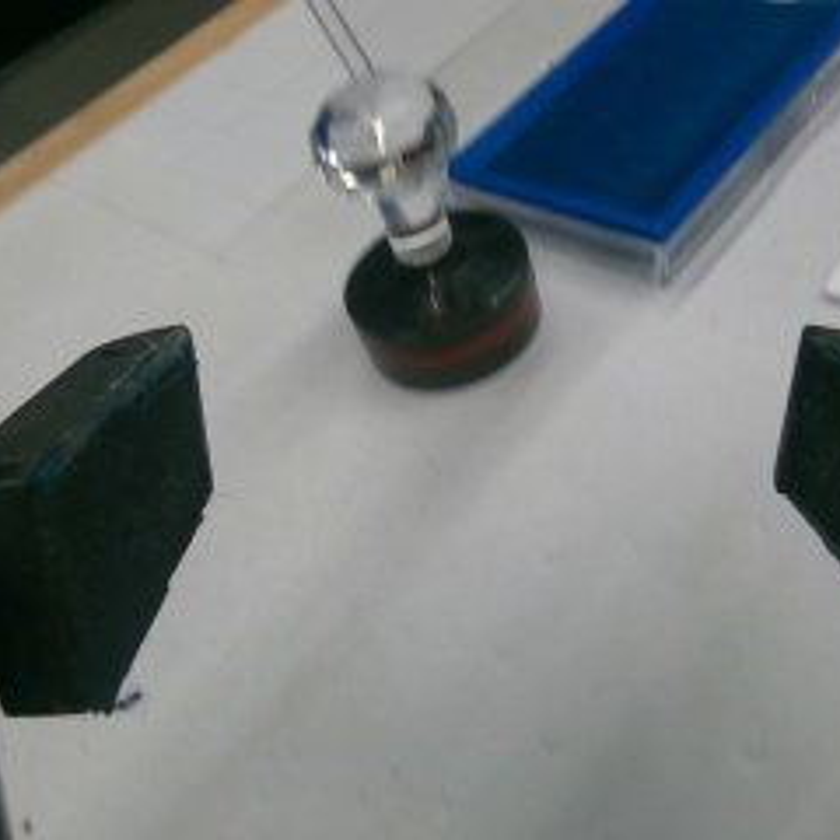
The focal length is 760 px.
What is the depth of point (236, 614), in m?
0.183
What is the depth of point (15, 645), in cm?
7.1
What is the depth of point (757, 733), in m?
0.138
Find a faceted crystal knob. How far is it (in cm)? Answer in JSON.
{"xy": [386, 120], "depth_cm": 17.0}
